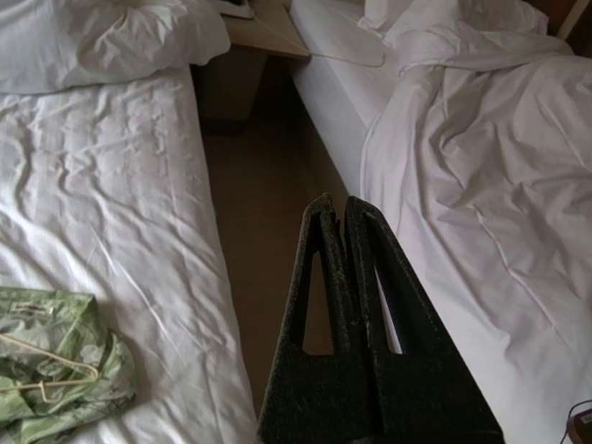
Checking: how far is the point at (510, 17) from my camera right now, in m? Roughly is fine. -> 1.90
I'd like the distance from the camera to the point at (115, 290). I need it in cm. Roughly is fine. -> 76
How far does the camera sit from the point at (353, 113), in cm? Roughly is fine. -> 153
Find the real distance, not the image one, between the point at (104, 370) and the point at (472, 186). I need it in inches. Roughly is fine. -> 39
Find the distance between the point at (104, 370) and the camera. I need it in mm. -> 639
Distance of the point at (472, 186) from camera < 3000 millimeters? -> Yes.
